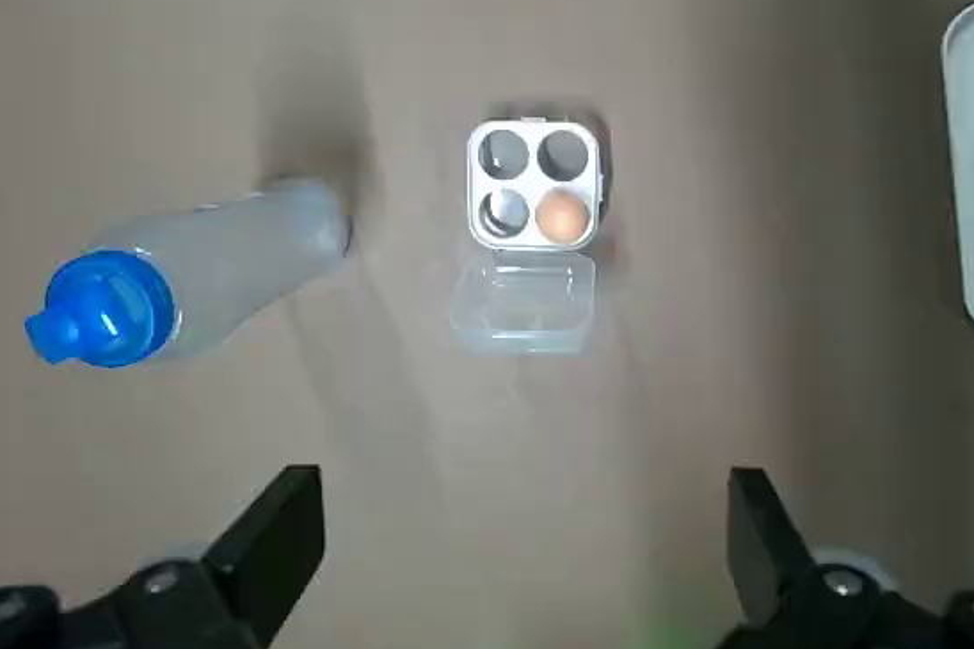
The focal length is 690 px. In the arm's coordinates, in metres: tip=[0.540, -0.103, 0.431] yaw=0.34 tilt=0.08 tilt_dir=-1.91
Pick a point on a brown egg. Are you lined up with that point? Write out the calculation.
Brown egg: pixel (560, 212)
Spot straight below the gripper: (588, 225)
Gap right in the picture ~ -0.022 m
Gap up in the picture ~ 0.011 m
Picture right, in the arm's axes = (cos(yaw), sin(yaw)) = (cos(0.34), sin(0.34)) = (0.943, 0.333)
Picture up, in the arm's axes = (-sin(yaw), cos(yaw)) = (-0.333, 0.943)
Move = gap right * picture right + gap up * picture up = -0.022 * (0.943, 0.333) + 0.011 * (-0.333, 0.943) = (-0.024, 0.003) m
New position = tip + move = (0.540, -0.103) + (-0.024, 0.003) = (0.516, -0.100) m
Length of the move = sqrt((-0.024)**2 + 0.003**2) = 0.024 m
Lined up (within 0.02 m)? 0.024 >= 0.02, so no
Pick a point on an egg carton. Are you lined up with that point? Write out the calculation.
Egg carton: pixel (521, 159)
Spot straight below the gripper: (588, 225)
Gap right in the picture ~ -0.054 m
Gap up in the picture ~ 0.050 m
Picture right, in the arm's axes = (cos(yaw), sin(yaw)) = (cos(0.34), sin(0.34)) = (0.943, 0.333)
Picture up, in the arm's axes = (-sin(yaw), cos(yaw)) = (-0.333, 0.943)
Move = gap right * picture right + gap up * picture up = -0.054 * (0.943, 0.333) + 0.050 * (-0.333, 0.943) = (-0.068, 0.029) m
New position = tip + move = (0.540, -0.103) + (-0.068, 0.029) = (0.472, -0.074) m
Length of the move = sqrt((-0.068)**2 + 0.029**2) = 0.074 m
Lined up (within 0.02 m)? 0.074 >= 0.02, so no
